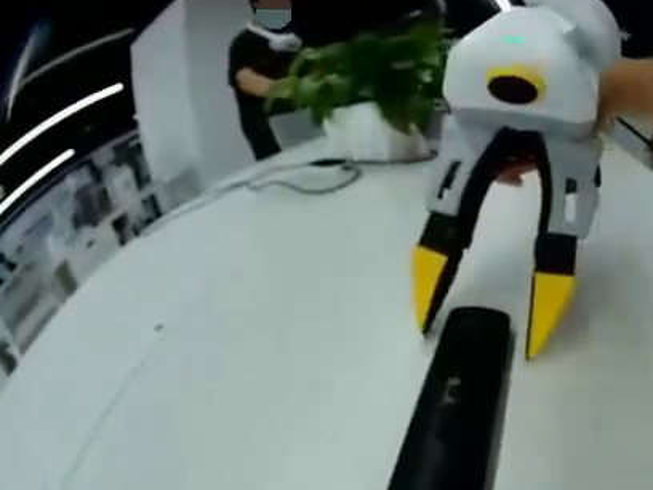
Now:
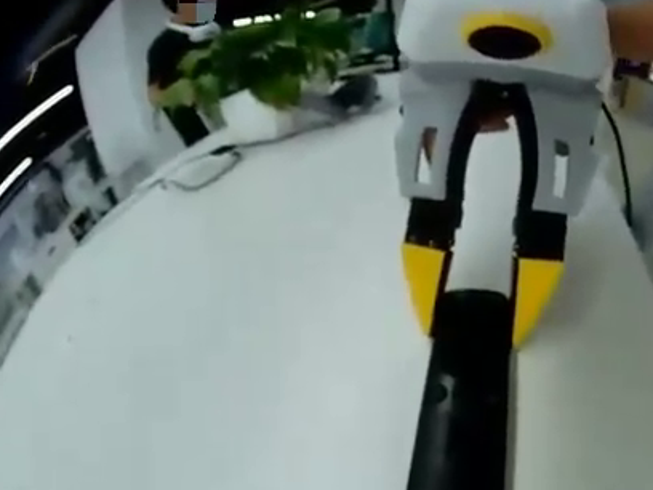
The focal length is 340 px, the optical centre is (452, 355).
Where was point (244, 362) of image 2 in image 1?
[557, 390]
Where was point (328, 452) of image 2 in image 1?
out of view
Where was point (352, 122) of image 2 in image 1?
hidden
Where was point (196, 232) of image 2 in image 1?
[354, 237]
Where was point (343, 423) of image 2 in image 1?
out of view
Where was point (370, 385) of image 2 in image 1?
out of view
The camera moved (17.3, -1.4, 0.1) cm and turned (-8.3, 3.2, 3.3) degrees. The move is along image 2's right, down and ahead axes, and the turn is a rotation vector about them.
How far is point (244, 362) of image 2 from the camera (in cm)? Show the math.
In image 1: (557, 390)
Lens distortion: too large to triangulate
Depth by eye ≈ 17.8 cm
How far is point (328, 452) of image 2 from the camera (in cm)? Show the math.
In image 1: out of view, so can't triangulate
Depth by eye ≈ 14.6 cm
